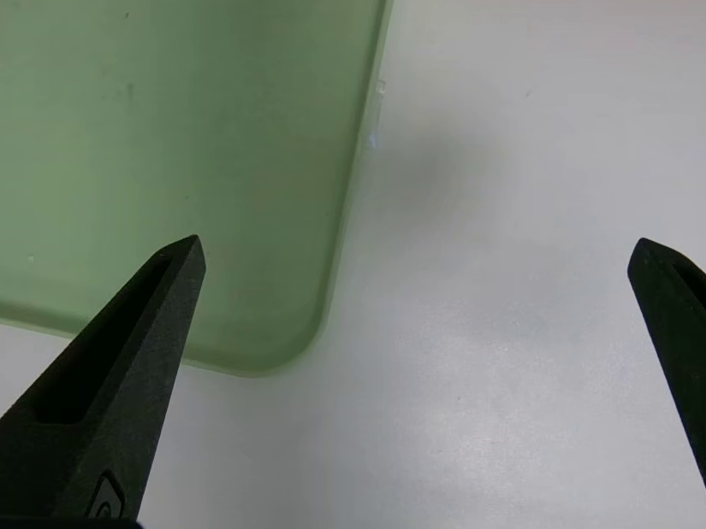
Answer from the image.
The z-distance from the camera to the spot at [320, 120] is 250 mm.
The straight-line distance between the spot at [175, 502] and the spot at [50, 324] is 103 mm.
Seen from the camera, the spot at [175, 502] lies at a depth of 263 mm.
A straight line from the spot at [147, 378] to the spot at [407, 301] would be 173 mm long.
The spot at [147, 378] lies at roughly 89 mm from the camera.
